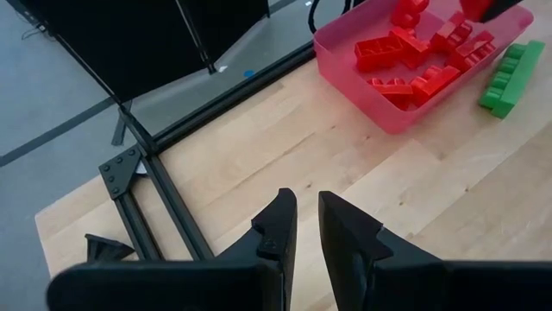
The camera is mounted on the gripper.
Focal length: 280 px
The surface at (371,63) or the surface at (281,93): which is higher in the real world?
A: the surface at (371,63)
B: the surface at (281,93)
A: the surface at (371,63)
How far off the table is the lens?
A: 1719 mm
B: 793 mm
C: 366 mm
C: 366 mm
